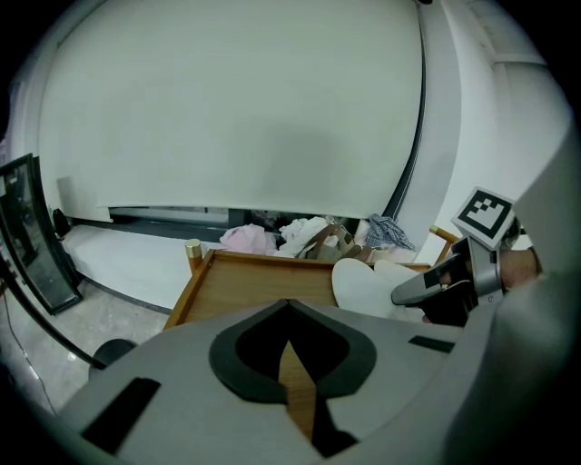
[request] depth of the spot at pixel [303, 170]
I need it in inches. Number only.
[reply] 21.3
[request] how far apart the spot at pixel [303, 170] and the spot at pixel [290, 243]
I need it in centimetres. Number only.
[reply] 31.4
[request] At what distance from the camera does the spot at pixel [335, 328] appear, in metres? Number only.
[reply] 0.062
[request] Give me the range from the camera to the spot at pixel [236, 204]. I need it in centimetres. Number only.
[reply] 56.5
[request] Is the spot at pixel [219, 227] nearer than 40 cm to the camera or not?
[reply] No.
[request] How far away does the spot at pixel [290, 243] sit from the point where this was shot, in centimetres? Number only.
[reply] 55.5
